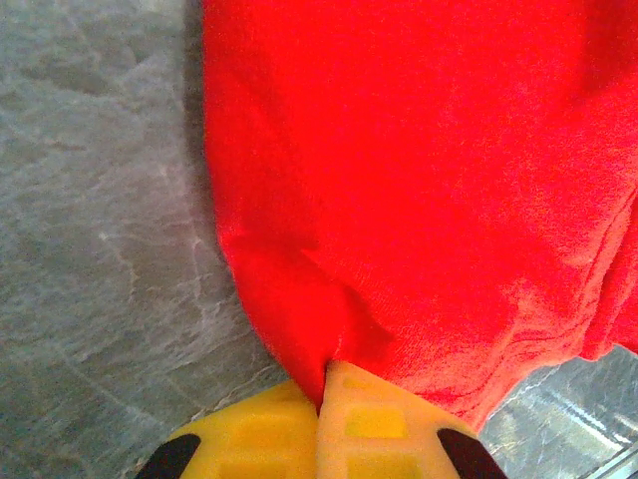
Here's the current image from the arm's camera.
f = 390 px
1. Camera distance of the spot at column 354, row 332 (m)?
Around 0.09 metres.
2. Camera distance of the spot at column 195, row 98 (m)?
Around 0.06 metres.
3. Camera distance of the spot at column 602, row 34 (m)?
Around 0.10 metres.
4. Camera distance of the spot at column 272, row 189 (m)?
Around 0.07 metres.
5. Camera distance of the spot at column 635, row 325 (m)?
Around 0.16 metres.
